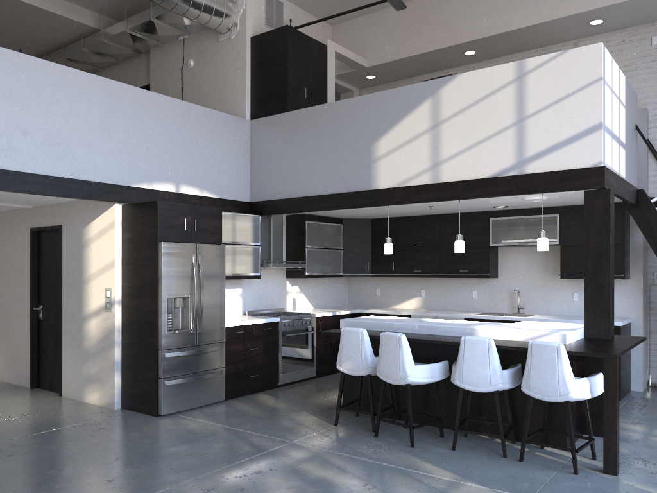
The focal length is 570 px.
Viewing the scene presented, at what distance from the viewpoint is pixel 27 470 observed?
419 cm

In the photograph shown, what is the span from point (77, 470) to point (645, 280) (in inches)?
258

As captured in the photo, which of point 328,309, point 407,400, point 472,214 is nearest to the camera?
point 407,400

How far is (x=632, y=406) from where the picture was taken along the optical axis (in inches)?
242

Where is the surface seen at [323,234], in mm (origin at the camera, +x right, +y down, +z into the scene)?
(-71, -305, 8392)

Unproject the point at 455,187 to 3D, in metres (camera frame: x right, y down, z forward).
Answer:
(1.31, -0.70, 5.85)

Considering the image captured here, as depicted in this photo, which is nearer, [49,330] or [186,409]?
[186,409]

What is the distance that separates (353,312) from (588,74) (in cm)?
457

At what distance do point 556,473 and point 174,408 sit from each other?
143 inches

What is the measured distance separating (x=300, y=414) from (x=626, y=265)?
4.24 meters

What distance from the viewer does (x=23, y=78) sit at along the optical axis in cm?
531

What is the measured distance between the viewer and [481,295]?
26.6 feet

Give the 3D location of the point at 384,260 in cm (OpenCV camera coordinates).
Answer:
(86, 9, 869)

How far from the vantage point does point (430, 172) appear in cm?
606

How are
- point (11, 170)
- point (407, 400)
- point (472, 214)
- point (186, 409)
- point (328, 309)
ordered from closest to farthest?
point (407, 400)
point (11, 170)
point (186, 409)
point (472, 214)
point (328, 309)

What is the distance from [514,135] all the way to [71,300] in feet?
17.0

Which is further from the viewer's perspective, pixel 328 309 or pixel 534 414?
pixel 328 309

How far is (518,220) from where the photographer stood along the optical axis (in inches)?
294

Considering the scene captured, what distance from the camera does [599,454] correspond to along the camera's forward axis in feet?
14.9

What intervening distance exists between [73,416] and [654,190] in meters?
7.27

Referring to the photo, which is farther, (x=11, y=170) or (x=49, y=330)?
(x=49, y=330)

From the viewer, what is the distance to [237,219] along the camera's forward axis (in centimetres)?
700

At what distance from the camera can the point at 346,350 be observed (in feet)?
17.3
